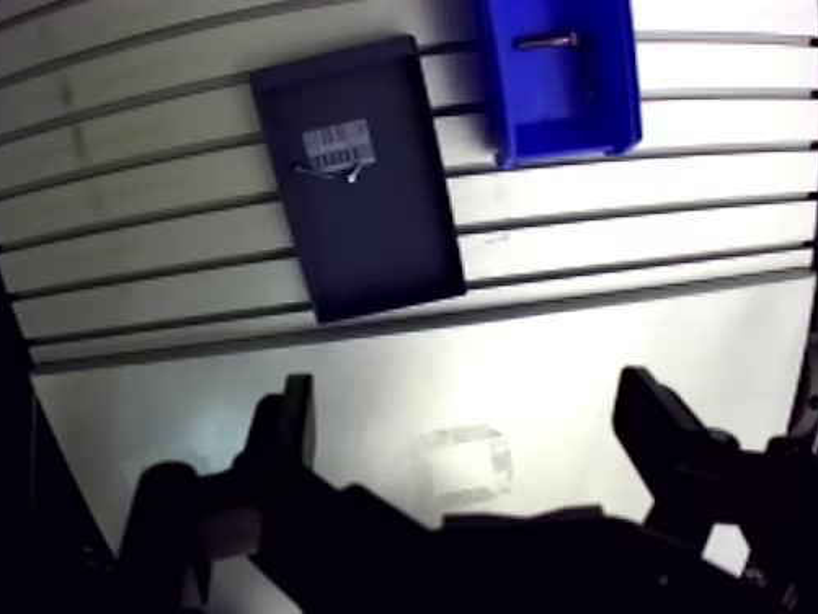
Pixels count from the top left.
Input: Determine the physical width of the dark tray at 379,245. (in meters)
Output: 0.129 meters
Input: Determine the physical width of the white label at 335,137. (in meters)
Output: 0.036 meters
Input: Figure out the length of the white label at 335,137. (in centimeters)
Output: 5.1 centimeters
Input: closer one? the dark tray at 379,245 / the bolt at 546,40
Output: The bolt
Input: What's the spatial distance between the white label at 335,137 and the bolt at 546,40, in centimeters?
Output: 18.3 centimeters
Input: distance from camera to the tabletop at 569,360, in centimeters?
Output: 54.8 centimeters
